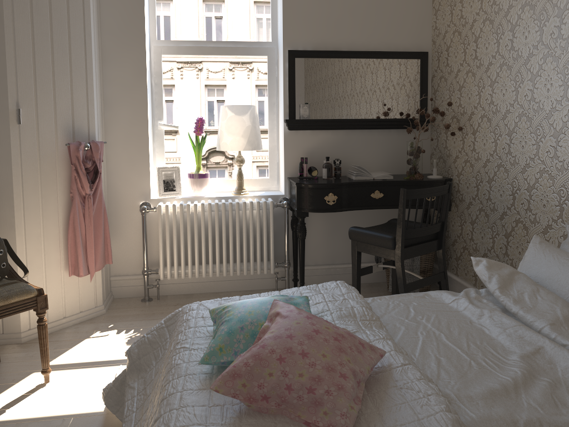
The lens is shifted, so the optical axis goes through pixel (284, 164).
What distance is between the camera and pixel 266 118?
3778 millimetres

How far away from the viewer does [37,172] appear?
280 centimetres

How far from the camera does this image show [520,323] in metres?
1.64

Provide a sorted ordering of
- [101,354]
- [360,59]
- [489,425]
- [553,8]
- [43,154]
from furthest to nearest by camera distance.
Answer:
[360,59] > [43,154] > [101,354] > [553,8] > [489,425]

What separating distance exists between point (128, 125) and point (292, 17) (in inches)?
54.1

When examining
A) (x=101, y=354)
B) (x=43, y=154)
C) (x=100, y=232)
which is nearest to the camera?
(x=101, y=354)

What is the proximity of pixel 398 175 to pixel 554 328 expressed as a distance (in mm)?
2081

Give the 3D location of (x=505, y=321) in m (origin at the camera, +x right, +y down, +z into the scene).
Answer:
(0.76, 0.54, 1.69)

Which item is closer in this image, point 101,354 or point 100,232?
point 101,354

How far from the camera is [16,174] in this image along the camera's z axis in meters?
2.70

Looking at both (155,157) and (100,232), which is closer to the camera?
(100,232)

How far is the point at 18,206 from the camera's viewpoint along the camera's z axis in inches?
107

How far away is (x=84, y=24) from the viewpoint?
3.00 meters

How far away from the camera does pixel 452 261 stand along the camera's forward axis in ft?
11.2

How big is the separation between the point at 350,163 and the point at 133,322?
1.81 meters

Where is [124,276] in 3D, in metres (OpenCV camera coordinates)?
(-1.13, 0.79, 3.45)

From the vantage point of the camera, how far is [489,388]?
131 centimetres

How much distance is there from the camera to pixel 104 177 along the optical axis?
131 inches

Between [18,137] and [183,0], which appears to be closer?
[18,137]

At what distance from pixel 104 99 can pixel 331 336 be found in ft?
8.61

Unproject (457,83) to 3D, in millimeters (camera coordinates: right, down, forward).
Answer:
(1164, -542, 3307)

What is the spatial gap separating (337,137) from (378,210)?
2.13ft

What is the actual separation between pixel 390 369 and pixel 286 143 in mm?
2332
